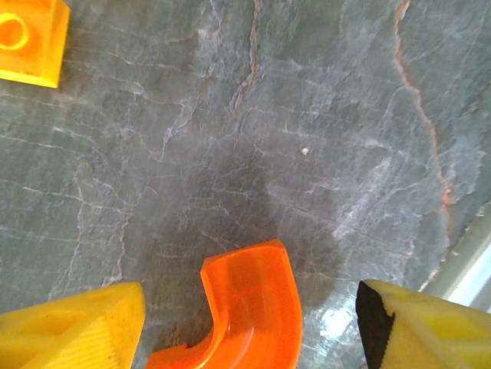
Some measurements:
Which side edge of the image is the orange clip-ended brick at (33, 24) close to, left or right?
Left.

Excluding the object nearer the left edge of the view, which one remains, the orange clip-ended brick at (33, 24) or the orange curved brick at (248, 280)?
The orange curved brick.

